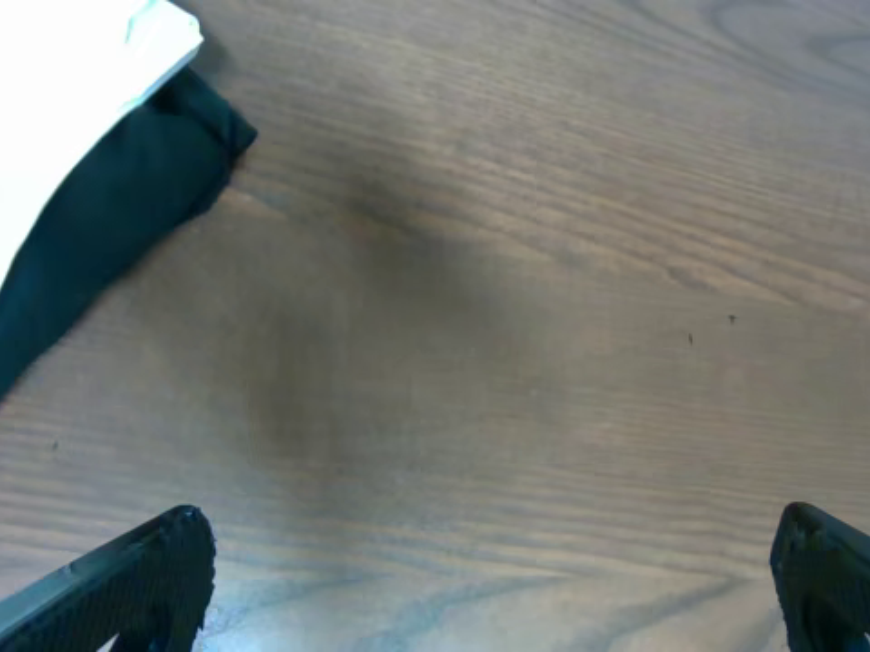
- tcp to the white garment near (29, 71) along the approach axis, how far
Measure in mm.
- 183 mm
- To aim at the white garment near (29, 71), where should the TCP go, across and up or down? Measure in mm.
- 181 mm left / 62 mm up
